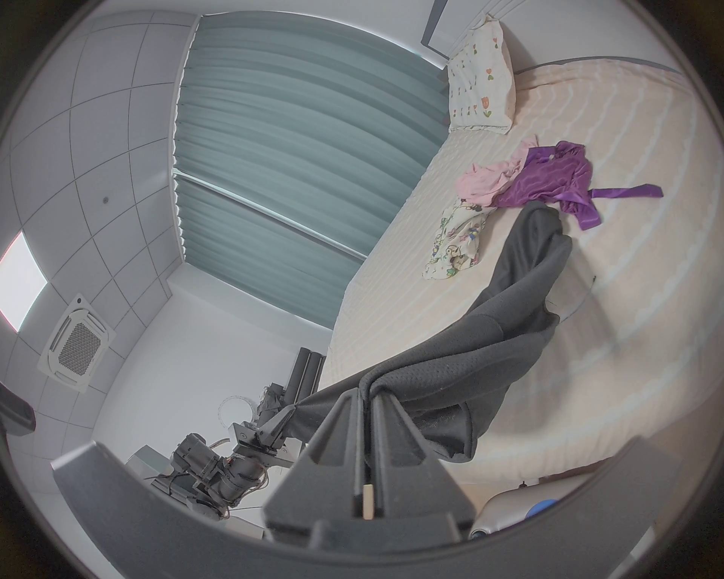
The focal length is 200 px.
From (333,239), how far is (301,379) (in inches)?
75.36

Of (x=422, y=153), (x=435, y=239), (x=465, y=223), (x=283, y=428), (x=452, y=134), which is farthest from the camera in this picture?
(x=422, y=153)

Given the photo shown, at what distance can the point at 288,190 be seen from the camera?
65.86 inches

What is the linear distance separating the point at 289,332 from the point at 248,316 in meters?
0.68

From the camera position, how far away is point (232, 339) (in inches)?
97.48

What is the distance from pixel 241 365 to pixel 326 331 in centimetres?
139.6

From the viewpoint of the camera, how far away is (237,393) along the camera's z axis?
220.2 centimetres

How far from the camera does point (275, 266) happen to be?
2380 millimetres

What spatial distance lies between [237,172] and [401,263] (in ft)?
6.17

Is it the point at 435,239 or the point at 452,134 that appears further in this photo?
the point at 452,134

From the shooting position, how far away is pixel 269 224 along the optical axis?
195.7cm

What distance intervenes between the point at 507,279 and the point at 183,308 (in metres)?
3.55

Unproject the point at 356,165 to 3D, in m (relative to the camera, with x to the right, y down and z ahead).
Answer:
(-0.040, -1.036, 1.461)

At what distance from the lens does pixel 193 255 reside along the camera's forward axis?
243.5cm

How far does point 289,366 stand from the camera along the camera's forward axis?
8.767ft

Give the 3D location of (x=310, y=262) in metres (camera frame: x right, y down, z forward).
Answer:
(-0.601, -0.328, 2.264)

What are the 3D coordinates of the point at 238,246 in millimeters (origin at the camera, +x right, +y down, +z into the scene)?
(-1571, -551, 2221)

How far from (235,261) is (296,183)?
1495 mm

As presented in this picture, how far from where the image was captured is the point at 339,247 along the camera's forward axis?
2048mm

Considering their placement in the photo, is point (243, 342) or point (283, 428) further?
point (243, 342)

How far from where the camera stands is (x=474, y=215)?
38.9 cm

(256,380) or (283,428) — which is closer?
(283,428)

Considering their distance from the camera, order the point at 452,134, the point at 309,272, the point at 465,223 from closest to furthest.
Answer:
the point at 465,223 < the point at 452,134 < the point at 309,272
